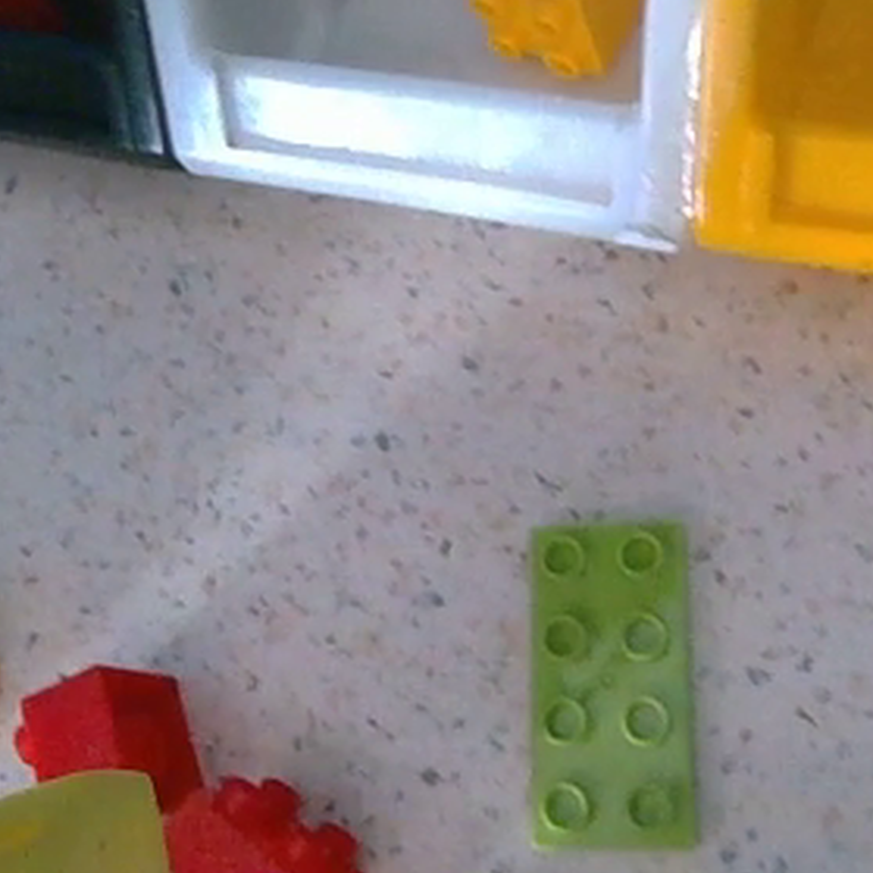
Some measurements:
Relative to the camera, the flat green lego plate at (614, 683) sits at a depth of 24.1 cm.
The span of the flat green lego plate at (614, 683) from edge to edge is 3.1 cm.
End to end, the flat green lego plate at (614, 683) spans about 6.3 cm.
